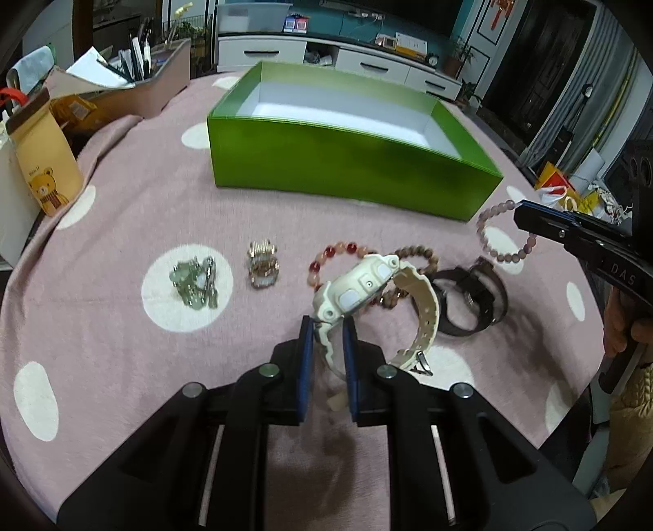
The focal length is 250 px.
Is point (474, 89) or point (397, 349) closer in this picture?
point (397, 349)

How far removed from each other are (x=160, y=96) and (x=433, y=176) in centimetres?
40.3

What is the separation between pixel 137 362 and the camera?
0.391 feet

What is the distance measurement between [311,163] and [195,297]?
136 mm

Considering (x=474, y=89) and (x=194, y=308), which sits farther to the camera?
(x=474, y=89)

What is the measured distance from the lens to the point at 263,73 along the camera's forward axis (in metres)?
0.277

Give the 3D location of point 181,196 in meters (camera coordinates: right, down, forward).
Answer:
(-0.133, -0.057, 0.198)

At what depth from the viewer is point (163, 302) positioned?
0.146 metres

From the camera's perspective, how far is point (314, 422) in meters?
0.127

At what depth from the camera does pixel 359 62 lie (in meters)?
1.422

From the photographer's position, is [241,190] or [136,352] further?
[241,190]

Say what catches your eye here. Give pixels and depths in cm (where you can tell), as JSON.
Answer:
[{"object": "red bead bracelet", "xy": [339, 251]}, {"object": "white watch", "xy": [363, 286], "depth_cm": 10.4}, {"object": "wooden bead bracelet", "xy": [420, 251]}, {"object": "bear-printed bag", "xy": [45, 180]}, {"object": "black watch", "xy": [469, 302], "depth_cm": 19.6}, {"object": "gold ornament", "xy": [263, 270], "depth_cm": 17.3}]

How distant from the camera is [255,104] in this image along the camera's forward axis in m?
0.299

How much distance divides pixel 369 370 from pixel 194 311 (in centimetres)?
12.5

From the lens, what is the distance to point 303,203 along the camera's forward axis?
0.220 meters

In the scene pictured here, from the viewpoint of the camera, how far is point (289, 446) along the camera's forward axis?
0.116m

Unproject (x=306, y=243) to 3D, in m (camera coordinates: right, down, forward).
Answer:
(-0.016, -0.012, 0.197)

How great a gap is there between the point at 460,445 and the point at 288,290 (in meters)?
0.144
